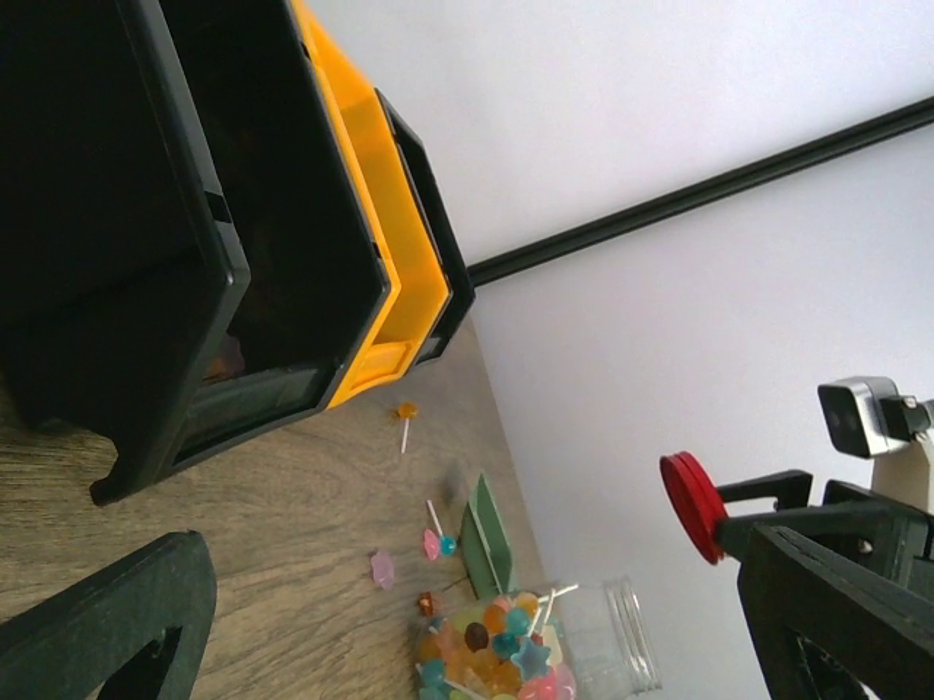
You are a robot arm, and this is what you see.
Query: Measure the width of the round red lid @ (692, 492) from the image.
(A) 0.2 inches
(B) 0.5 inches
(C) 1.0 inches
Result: (C) 1.0 inches
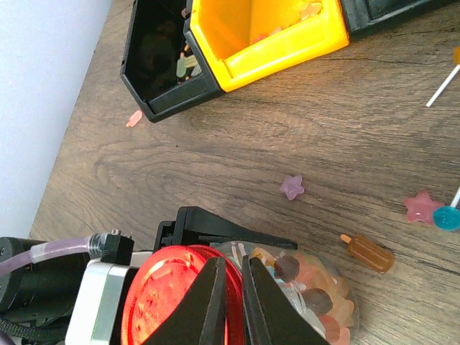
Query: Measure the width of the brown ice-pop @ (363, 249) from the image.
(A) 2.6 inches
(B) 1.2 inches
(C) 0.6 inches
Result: (C) 0.6 inches
